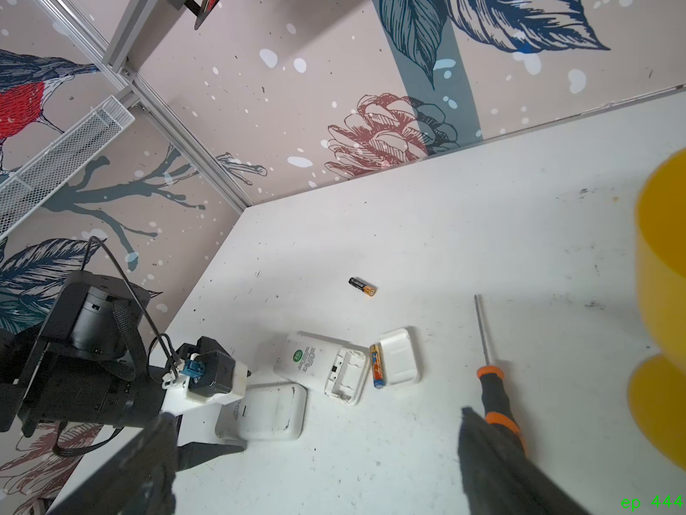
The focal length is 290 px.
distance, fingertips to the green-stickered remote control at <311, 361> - 0.262 m
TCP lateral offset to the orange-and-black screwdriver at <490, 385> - 0.138 m to the right
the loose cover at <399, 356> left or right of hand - right
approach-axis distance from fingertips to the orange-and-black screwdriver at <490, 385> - 0.102 m
